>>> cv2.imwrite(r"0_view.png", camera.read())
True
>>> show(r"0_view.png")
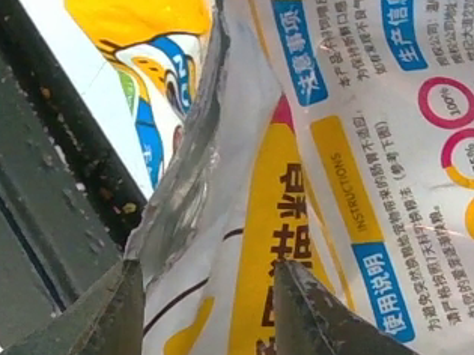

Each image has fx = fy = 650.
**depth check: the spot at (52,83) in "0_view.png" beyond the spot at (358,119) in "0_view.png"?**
Yes.

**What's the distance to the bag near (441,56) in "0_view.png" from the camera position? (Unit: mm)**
Around 198 millimeters.

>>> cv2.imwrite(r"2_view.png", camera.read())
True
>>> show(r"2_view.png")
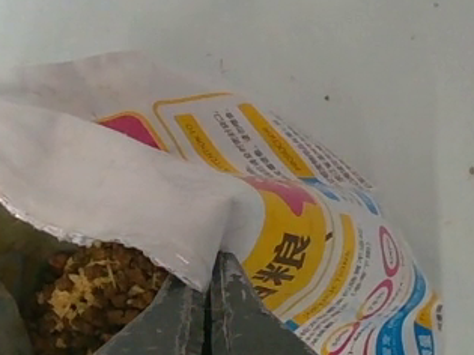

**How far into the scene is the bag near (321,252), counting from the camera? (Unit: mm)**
Around 195 millimeters.

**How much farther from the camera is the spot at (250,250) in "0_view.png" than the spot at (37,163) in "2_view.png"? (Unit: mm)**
28 millimeters.

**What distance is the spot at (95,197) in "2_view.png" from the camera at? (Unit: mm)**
Around 138 millimeters.

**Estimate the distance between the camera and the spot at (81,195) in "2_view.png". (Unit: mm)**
Around 139 millimeters.

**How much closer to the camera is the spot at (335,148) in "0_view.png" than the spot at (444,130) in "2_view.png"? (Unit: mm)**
292 millimeters.

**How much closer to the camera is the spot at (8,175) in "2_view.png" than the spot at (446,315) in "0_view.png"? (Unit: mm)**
35 millimeters.

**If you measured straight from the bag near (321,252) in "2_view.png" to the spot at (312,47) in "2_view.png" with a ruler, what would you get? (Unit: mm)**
Around 361 millimeters.

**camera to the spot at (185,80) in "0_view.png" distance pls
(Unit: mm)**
Around 219 millimeters.

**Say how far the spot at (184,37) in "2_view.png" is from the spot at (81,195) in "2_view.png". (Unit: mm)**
Around 435 millimeters.

